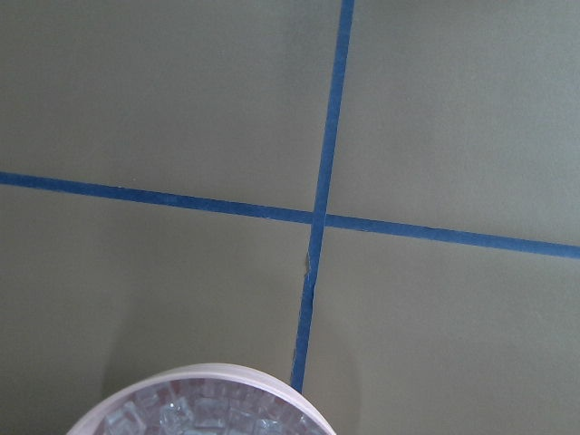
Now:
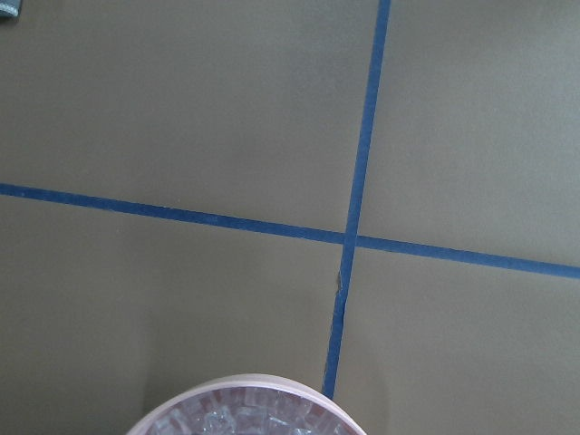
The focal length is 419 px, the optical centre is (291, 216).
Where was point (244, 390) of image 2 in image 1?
[202, 381]
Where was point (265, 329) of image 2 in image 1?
[229, 315]
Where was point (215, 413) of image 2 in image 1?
[172, 405]
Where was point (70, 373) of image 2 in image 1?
[23, 366]
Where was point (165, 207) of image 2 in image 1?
[119, 188]
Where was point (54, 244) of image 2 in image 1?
[2, 229]
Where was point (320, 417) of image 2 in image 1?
[283, 407]
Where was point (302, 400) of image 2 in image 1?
[263, 391]
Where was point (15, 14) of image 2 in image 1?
out of view
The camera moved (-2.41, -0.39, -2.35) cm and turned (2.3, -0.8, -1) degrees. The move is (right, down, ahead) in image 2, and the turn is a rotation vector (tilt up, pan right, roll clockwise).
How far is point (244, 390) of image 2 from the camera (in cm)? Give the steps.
Match in image 1: (202, 381)
Lens distortion: small
Without the rotation = (202, 381) rotated by (-2.3, 0.8, 1) degrees = (204, 399)
Shift in x = 204 − 244 = -40 px
Pixels from centre = 204 − 291 = -87 px
Depth = (focal length × move right − pixels from centre × move ahead) / shift = (419 × (-2.41) − (-87) × (-2.35)) / (-40) = (-1009.79 − 204.45) / (-40) = -1214.24 / (-40) = 30.4 cm
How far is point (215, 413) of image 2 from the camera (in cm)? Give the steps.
Match in image 1: (172, 405)
Lens distortion: small
Without the rotation = (172, 405) rotated by (-2.3, 0.8, 1) degrees = (173, 423)
Shift in x = 173 − 215 = -42 px
Pixels from centre = 173 − 291 = -118 px
Depth = (focal length × move right − pixels from centre × move ahead) / shift = (419 × (-2.41) − (-118) × (-2.35)) / (-42) = (-1009.79 − 277.3) / (-42) = -1287.09 / (-42) = 30.6 cm
